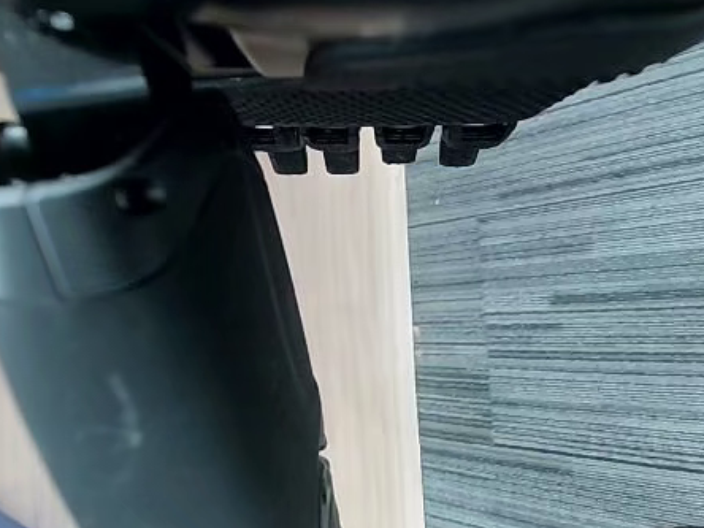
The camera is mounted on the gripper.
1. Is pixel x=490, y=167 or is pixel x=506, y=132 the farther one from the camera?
Pixel x=490, y=167
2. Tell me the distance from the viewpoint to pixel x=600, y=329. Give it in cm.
56.4 cm
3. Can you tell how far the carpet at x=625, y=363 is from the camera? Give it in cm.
54.6 cm
